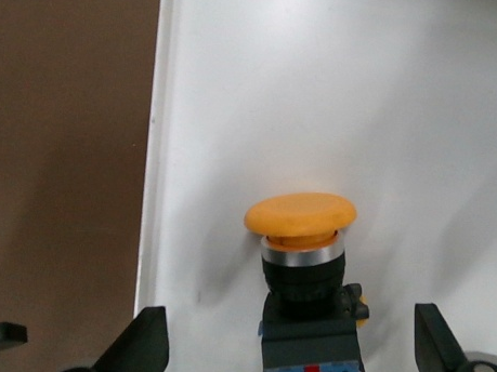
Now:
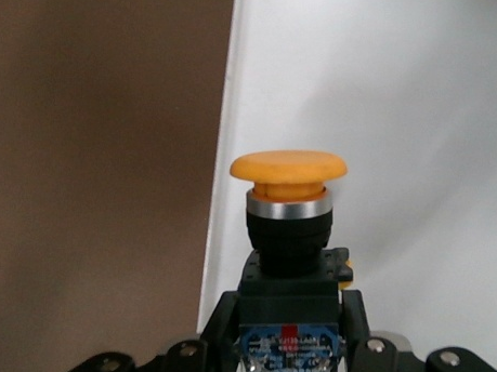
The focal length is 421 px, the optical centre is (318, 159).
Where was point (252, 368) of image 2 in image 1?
moved
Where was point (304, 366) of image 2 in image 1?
moved
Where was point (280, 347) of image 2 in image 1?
moved
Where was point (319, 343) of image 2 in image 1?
moved
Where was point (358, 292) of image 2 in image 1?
on the gripper
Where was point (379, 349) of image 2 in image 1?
on the gripper
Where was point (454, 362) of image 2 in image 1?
on the gripper
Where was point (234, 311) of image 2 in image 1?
on the gripper
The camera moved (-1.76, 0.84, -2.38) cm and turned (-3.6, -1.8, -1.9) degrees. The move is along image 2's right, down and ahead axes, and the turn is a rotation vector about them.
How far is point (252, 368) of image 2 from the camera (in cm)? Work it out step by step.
In image 1: it moved, so can't triangulate
Estimated depth ≈ 13.6 cm
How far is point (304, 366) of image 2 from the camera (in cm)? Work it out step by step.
In image 1: it moved, so can't triangulate
Estimated depth ≈ 13.7 cm
